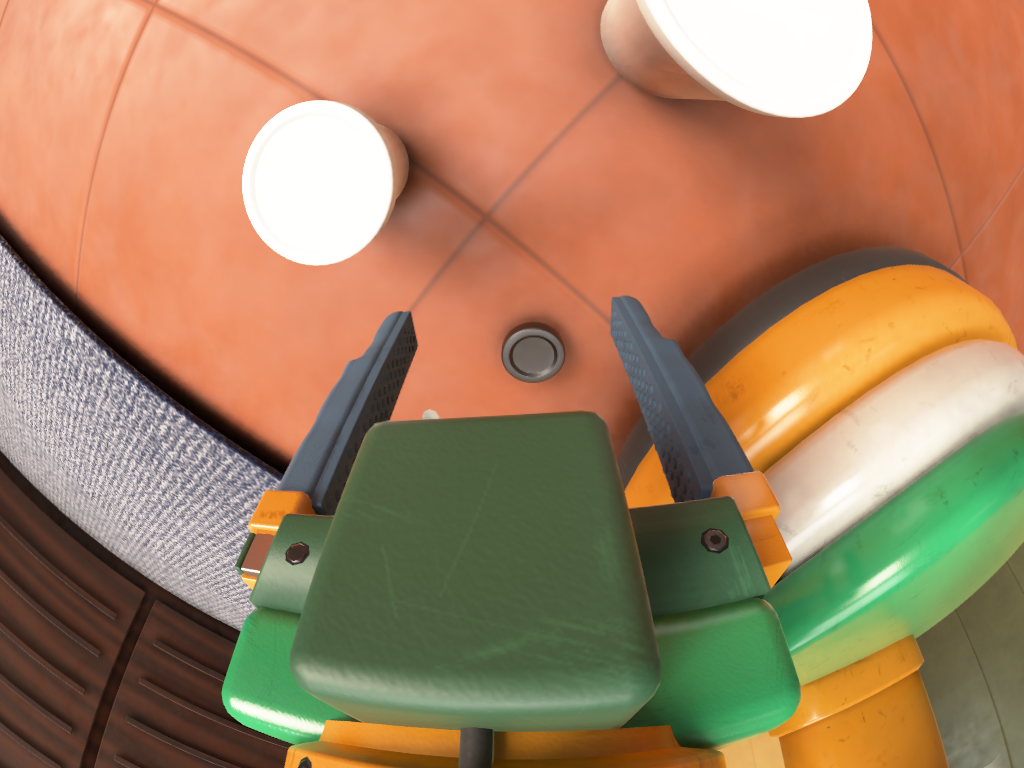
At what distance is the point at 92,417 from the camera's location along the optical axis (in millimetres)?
285

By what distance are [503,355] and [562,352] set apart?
0.037 m

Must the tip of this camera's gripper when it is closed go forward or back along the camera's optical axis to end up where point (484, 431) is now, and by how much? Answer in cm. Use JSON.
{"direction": "back", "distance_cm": 11.8}

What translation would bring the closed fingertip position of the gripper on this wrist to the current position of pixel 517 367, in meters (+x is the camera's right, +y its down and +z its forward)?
(0.004, 0.015, 0.098)

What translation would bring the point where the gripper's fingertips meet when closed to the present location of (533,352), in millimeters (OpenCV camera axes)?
(13, 6, 92)

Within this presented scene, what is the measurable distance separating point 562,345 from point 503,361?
0.126 feet

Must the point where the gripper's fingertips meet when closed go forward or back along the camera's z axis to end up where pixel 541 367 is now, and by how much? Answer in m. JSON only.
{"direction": "forward", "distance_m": 0.098}

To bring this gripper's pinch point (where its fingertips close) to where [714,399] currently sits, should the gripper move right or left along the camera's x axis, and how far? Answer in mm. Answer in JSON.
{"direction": "right", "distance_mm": 109}

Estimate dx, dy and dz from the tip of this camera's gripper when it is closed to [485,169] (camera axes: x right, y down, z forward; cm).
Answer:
(-1.5, -9.2, 4.1)

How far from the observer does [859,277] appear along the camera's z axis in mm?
172

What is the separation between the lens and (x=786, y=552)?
0.061 meters

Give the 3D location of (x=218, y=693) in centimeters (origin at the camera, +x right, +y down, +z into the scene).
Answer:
(-53.3, 56.2, 46.9)

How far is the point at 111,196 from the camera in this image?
19.2 centimetres

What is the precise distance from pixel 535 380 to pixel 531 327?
0.124ft

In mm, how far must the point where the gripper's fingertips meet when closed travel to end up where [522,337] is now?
85

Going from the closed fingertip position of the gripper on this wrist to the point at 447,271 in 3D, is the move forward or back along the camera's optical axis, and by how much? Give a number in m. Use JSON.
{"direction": "forward", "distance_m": 0.076}

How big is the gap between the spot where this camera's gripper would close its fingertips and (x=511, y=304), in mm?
91

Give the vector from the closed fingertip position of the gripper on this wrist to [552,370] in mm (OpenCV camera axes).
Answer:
(26, 17, 97)

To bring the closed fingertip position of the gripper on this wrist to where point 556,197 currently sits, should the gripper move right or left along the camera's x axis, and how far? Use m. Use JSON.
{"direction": "right", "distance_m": 0.025}

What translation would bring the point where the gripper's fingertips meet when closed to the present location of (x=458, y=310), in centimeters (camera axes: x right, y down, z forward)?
(-3.4, -2.1, 9.1)
